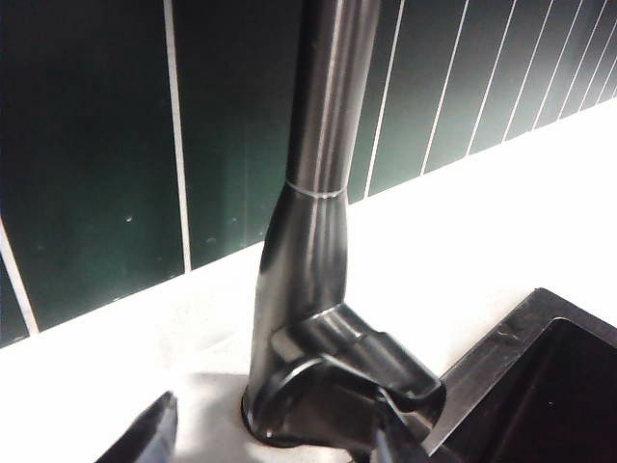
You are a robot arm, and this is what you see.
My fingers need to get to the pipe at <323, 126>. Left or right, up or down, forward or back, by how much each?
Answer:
right 11 mm, up 38 mm and forward 85 mm
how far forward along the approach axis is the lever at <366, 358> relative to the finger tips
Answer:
60 mm
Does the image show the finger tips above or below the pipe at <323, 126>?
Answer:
below
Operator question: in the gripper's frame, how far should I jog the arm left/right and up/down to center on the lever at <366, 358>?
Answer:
right 28 mm and down 45 mm
